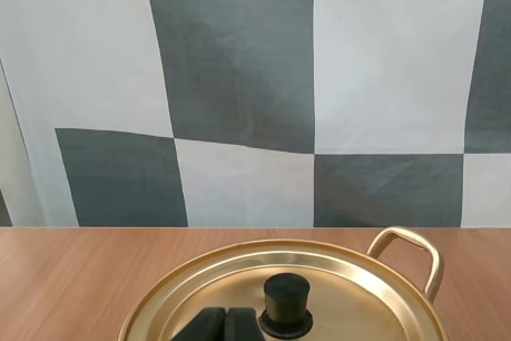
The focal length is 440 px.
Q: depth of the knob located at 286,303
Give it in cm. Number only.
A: 22.0
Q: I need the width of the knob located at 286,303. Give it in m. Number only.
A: 0.021
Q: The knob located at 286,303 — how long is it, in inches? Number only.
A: 1.4
